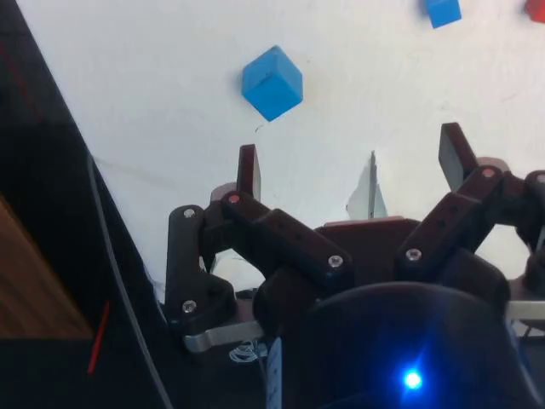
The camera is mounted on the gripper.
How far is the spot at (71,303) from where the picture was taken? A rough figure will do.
65 inches.
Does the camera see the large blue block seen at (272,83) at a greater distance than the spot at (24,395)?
No.
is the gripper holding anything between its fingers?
no, nothing held
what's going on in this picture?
a dark robot gripper with open fingers is over a white surface with a few colored blocks on it.
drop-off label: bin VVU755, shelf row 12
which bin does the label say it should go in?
bin VVU755
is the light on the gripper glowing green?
no, the light on the gripper is glowing blue.
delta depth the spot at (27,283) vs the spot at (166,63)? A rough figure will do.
38 inches.
